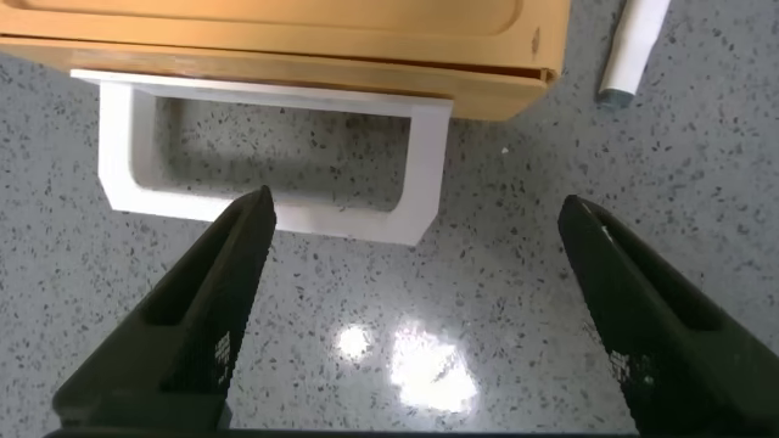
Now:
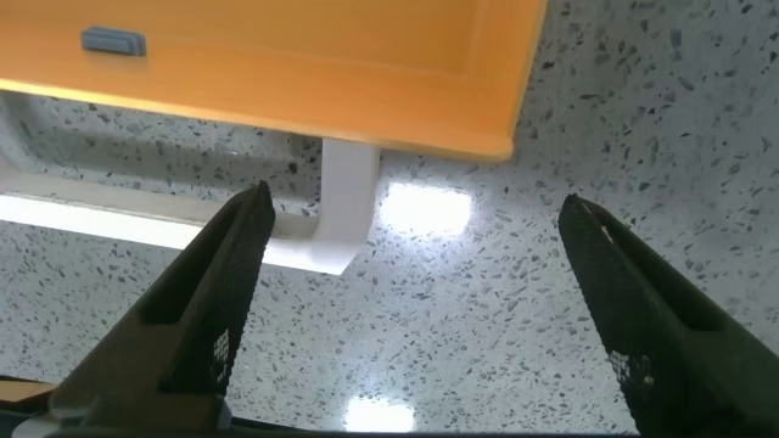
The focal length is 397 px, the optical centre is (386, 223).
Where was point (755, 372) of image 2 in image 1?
on the gripper
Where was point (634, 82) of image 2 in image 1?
[568, 416]
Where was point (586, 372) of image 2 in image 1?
out of view
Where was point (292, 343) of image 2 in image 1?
out of view
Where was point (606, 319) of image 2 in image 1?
on the gripper
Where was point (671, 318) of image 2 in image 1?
on the gripper
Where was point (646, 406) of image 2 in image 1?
on the gripper
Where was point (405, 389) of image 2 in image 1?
out of view
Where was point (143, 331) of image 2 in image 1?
on the gripper
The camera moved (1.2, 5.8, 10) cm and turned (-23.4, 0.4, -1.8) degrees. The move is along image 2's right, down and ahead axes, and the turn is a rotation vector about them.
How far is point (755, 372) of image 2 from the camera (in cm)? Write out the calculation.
Same point in image 1: it moves with the camera, so can't triangulate
Depth: about 6.7 cm
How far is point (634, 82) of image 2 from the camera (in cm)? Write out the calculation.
Same point in image 1: (568, 416)
Lens distortion: small
Corrected for the turn = (568, 416) rotated by (23.4, -0.4, 1.8) degrees = (543, 245)
Disparity in y = 245 - 82 = 163 px
Pixels from centre = 245 - 223 = 22 px
Depth = (focal length * move down - pixels from centre * move ahead) / disparity = (397 * 5.8 - 22 * 10) / 163 = (2302.6 - 220) / 163 = 2082.6 / 163 = 12.8 cm
